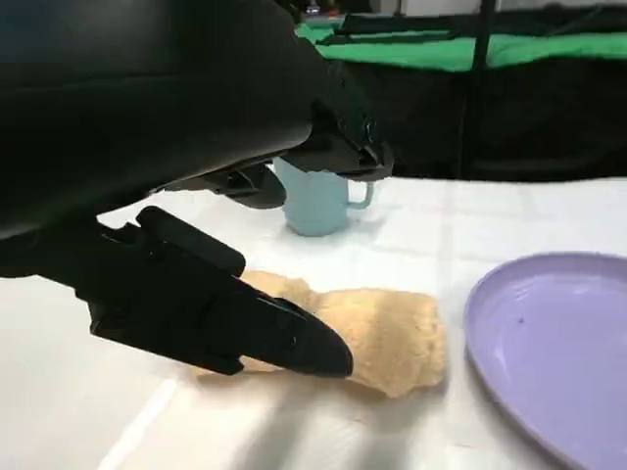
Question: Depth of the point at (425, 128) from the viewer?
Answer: Looks like 85.9 centimeters.

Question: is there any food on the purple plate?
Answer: no, the part of the plate in view is empty.

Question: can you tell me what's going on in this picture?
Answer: a black gripper reaches over a white table with a tan cloth, a light teal mug and a purple plate on it.

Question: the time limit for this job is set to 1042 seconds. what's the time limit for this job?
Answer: 1042 seconds

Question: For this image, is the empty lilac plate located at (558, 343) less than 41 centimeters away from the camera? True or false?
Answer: true

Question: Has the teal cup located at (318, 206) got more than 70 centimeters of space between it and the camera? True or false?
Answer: false

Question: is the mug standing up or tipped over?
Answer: the mug is standing upright.

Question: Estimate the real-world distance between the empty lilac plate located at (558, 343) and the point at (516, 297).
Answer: Around 4.7 centimeters.

